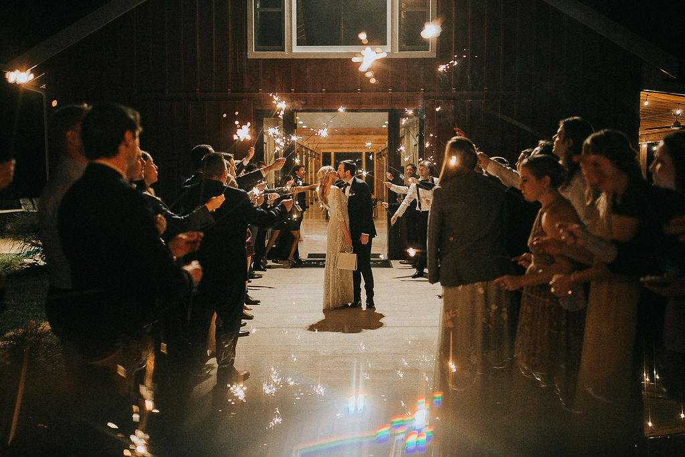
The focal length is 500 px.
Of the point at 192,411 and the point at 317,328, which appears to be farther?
the point at 317,328

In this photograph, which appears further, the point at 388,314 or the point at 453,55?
the point at 453,55

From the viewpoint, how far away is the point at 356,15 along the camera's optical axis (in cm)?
1077

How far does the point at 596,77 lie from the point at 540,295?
29.0 ft

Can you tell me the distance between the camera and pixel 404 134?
35.8 feet

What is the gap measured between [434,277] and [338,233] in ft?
9.35

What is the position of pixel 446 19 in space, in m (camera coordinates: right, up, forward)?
(2.16, 4.34, 10.44)

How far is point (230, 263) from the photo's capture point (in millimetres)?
3986

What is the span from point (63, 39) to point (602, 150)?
10.9 meters

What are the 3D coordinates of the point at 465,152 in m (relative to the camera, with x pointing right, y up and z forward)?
(0.87, 0.53, 3.55)

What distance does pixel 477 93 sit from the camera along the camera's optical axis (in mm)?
10516

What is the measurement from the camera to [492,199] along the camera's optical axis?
3510 mm

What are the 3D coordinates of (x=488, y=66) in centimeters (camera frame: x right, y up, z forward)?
(304, 337, 1045)

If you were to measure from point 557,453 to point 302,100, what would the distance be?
900cm

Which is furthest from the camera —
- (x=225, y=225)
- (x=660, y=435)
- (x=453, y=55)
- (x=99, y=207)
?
(x=453, y=55)

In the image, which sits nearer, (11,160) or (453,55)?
(11,160)

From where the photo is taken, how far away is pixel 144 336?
2.71 meters

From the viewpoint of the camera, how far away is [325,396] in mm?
3734

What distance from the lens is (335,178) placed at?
656 centimetres

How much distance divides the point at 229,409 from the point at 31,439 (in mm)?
1201

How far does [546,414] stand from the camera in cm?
329

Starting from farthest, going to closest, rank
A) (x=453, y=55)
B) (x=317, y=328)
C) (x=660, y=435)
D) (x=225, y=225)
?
(x=453, y=55) > (x=317, y=328) > (x=225, y=225) > (x=660, y=435)

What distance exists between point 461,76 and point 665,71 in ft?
13.0
